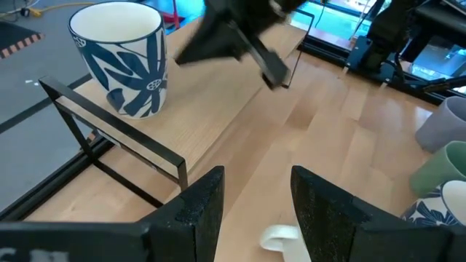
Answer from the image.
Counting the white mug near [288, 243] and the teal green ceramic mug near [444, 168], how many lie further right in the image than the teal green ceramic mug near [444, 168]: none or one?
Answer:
none
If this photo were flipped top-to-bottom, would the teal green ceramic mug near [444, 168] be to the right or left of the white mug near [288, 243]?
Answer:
right
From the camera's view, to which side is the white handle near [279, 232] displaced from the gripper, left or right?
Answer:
right
